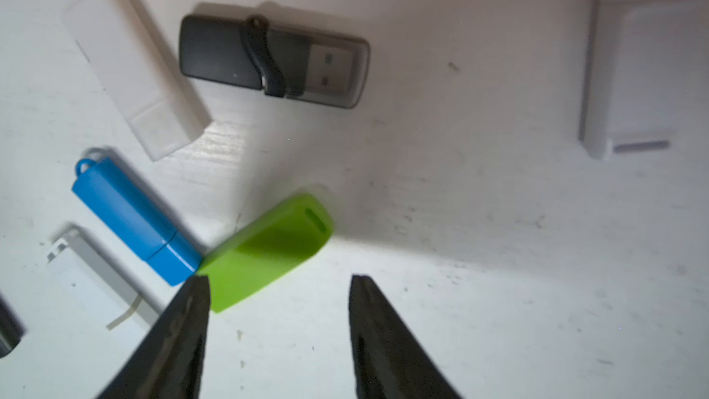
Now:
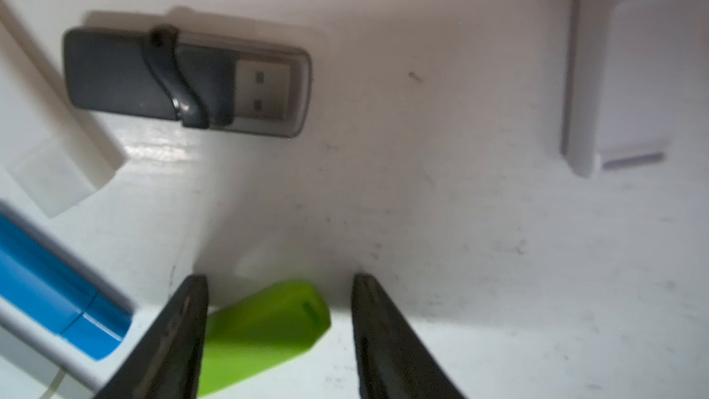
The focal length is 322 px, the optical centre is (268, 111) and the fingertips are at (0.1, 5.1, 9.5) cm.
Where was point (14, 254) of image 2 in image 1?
[120, 191]
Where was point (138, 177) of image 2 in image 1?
[220, 137]
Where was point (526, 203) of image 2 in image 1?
[545, 181]
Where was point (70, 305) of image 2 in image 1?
[158, 237]
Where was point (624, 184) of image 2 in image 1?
[634, 170]
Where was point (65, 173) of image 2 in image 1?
[169, 127]
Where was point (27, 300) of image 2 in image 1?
[125, 229]
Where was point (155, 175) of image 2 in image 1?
[233, 135]
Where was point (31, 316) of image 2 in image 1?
[126, 244]
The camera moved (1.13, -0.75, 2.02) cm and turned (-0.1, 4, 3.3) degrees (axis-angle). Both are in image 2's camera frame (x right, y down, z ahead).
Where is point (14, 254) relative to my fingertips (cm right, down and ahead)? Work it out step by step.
In image 1: (120, 191)
Lens distortion: small
Without the rotation = (120, 191) rotated by (0.1, -4, -3.3) degrees = (97, 203)
Parallax in x = 97 − 14 = 83 px
Pixels from centre = 97 − 268 = -171 px
Depth = (focal length × move right − pixels from centre × move ahead) ÷ parallax = (322 × 1.13 − (-171) × 2.02) ÷ 83 = (363.86 − (-345.42)) ÷ 83 = 709.28 ÷ 83 = 8.5 cm
Right of the camera ≈ -6.8 cm
Down from the camera ≈ 3.6 cm
Offset = (right, down, depth) − fingertips = (-6.8, 3.6, 8.5) − (0.1, 5.1, 9.5) = (-6.9, -1.5, -1.0) cm
Is that point where the fingertips would close? no
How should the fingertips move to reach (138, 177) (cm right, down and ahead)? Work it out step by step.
In image 1: (220, 137)
Lens distortion: small
Without the rotation = (220, 137) rotated by (0.1, -4, -3.3) degrees = (198, 140)
Parallax in x = 198 − 138 = 60 px
Pixels from centre = 198 − 268 = -70 px
Depth = (focal length × move right − pixels from centre × move ahead) ÷ parallax = (322 × 1.13 − (-70) × 2.02) ÷ 60 = (363.86 − (-141.4)) ÷ 60 = 505.26 ÷ 60 = 8.4 cm
Right of the camera = (x − centre x) × depth ÷ focal length = (138 − 268) × 8.4 ÷ 322 = -3.4 cm
Down from the camera = (y − centre y) × depth ÷ focal length = (177 − 111) × 8.4 ÷ 322 = 1.7 cm
Offset = (right, down, depth) − fingertips = (-3.4, 1.7, 8.4) − (0.1, 5.1, 9.5) = (-3.5, -3.4, -1.1) cm
Is that point where the fingertips would close? no
